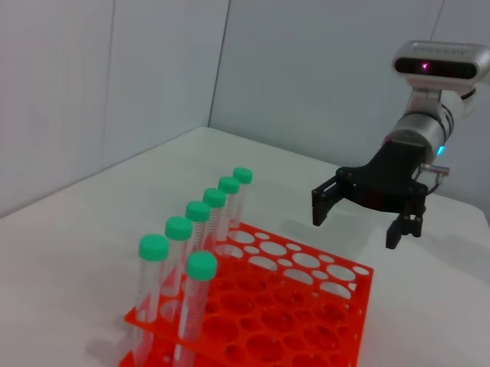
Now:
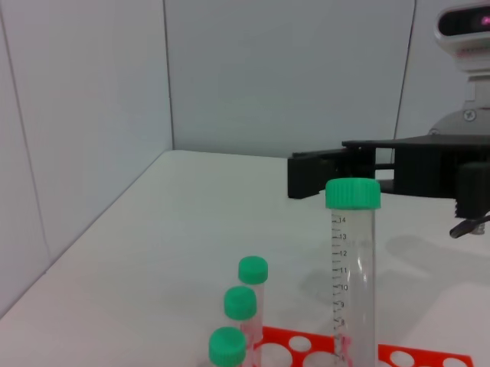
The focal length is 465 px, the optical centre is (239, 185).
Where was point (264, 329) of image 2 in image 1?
[240, 223]
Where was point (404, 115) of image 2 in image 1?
hidden
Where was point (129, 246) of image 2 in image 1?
[158, 175]
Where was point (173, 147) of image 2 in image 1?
[208, 125]
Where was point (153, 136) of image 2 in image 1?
[195, 110]
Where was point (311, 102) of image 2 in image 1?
[326, 112]
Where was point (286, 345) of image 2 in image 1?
[253, 234]
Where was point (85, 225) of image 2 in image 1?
[130, 155]
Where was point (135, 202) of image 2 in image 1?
[169, 152]
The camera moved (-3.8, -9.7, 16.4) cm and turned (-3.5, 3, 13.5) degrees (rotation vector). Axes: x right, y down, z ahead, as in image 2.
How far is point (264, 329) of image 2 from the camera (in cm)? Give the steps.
Match in image 1: (240, 223)
Lens distortion: small
Without the rotation = (240, 223) rotated by (3.5, -3, -13.5) degrees = (221, 196)
Shift in y = 196 - 329 = -133 px
Pixels from centre = 196 - 185 = 11 px
Depth = (focal length * move down - pixels from centre * move ahead) / shift = (465 * (-9.7) - 11 * 16.4) / (-133) = (-4510.5 - 180.4) / (-133) = -4690.9 / (-133) = 35.3 cm
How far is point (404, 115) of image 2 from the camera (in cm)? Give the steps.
Match in image 1: hidden, so can't triangulate
Depth by eye ≈ 74.6 cm
